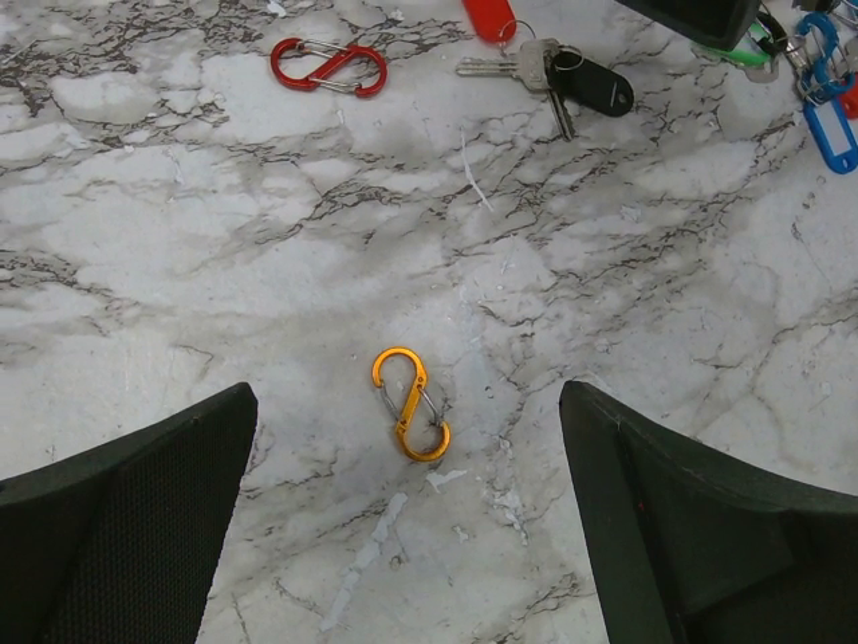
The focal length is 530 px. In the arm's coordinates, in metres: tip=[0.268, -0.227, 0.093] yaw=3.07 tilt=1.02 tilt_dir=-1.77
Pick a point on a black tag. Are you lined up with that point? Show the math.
Black tag: pixel (582, 81)
Where the gripper would land if lowered straight down: (380, 397)
Gap right in the picture ≈ 0.097 m
Gap up in the picture ≈ 0.153 m
Picture right, in the arm's axes = (cos(yaw), sin(yaw)) = (cos(3.07), sin(3.07)) = (-0.997, 0.072)
Picture up, in the arm's axes = (-sin(yaw), cos(yaw)) = (-0.072, -0.997)
Move = gap right × picture right + gap up × picture up = 0.097 × (-0.997, 0.072) + 0.153 × (-0.072, -0.997) = (-0.108, -0.146) m
New position = tip + move = (0.268, -0.227) + (-0.108, -0.146) = (0.160, -0.373) m
Distance to move = √((-0.108)² + (-0.146)²) = 0.182 m
Lined up (within 0.02 m)? 0.182 ≥ 0.02, so no
